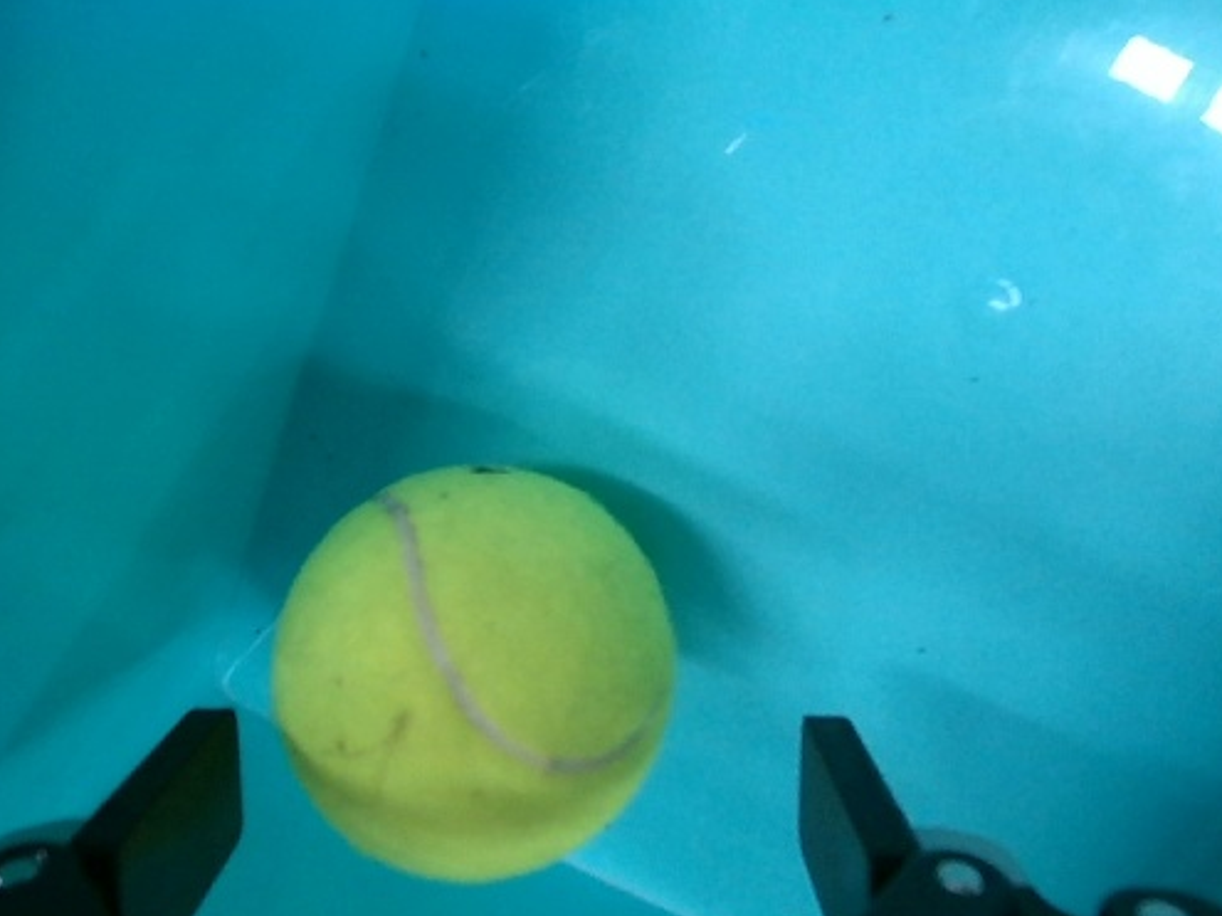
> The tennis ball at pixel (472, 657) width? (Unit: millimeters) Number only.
64
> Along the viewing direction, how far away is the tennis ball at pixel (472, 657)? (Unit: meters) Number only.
0.140
